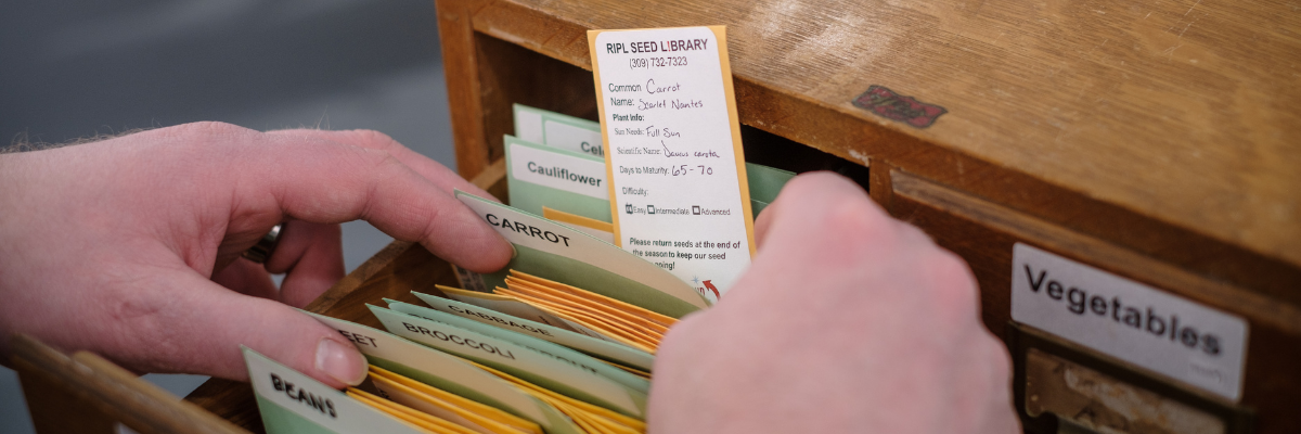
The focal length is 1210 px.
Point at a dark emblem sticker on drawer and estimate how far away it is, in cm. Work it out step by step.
Pixel: (898, 107)
Opposite edges: (854, 98), (945, 112)
Span in pixels = √((945 − 854)² + (112 − 98)²) = 92 px
True span ≈ 3.5 cm
Depth = focal length × true span ÷ span in pixels = 1210 × 3.5 ÷ 92 = 46.0 cm
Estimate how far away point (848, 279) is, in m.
0.379
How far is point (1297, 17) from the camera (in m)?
0.485
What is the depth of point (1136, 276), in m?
0.406
